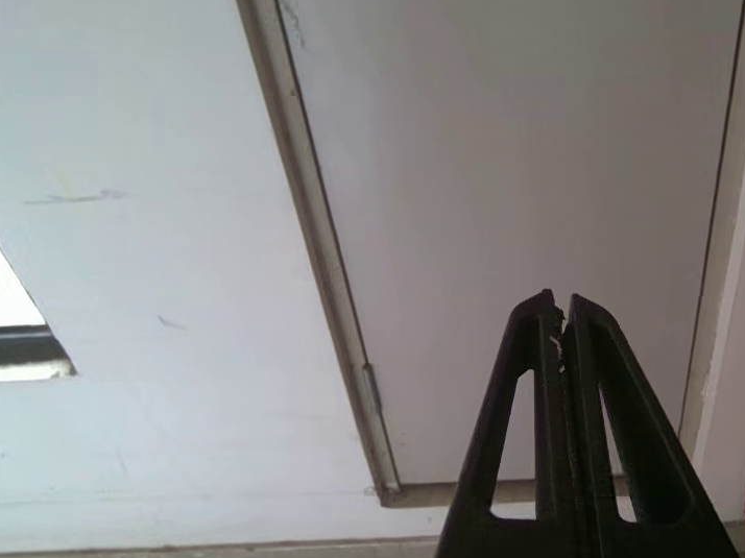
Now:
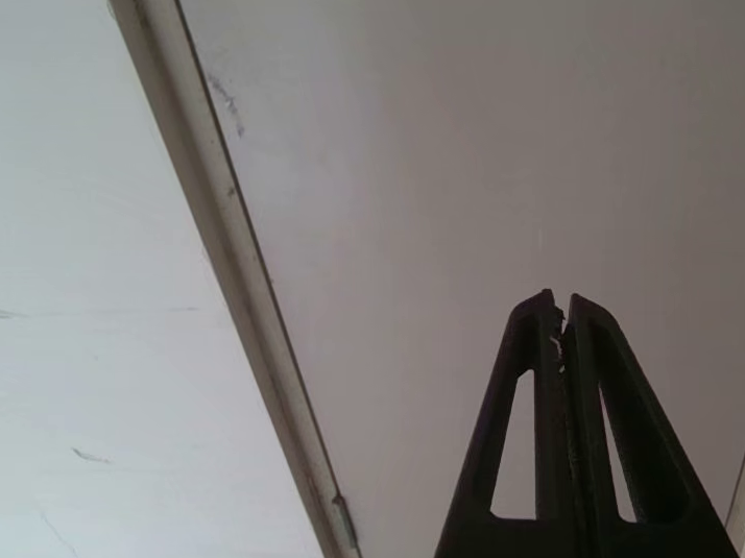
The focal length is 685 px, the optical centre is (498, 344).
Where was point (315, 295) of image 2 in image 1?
[353, 179]
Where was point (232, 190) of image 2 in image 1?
[293, 91]
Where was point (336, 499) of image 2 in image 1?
[365, 366]
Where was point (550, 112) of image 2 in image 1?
[528, 24]
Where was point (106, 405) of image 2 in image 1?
[189, 275]
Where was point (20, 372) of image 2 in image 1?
[124, 246]
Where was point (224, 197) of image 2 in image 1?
[288, 97]
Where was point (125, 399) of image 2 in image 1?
[204, 269]
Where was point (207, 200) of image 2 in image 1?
[275, 98]
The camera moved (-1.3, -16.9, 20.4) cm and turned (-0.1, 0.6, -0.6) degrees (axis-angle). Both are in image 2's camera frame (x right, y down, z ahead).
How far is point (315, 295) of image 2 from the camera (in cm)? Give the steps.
In image 1: (353, 179)
Lens distortion: small
Without the rotation = (353, 179) rotated by (0.1, -0.6, 0.6) degrees = (347, 176)
Parallax in y = 176 - 295 = -119 px
Pixels from centre = 176 - 344 = -168 px
Depth = (focal length · move down - pixels from centre · move ahead) / parallax = (685 · (-16.9) - (-168) · 20.4) / (-119) = (-11576.5 - (-3427.2)) / (-119) = -8149.3 / (-119) = 68.5 cm
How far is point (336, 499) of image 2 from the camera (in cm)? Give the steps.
In image 1: (365, 366)
Lens distortion: small
Without the rotation = (365, 366) rotated by (0.1, -0.6, 0.6) degrees = (357, 363)
Parallax in y = 363 - 499 = -136 px
Pixels from centre = 363 - 344 = 19 px
Depth = (focal length · move down - pixels from centre · move ahead) / parallax = (685 · (-16.9) - 19 · 20.4) / (-136) = (-11576.5 - 387.6) / (-136) = -11964.1 / (-136) = 88.0 cm
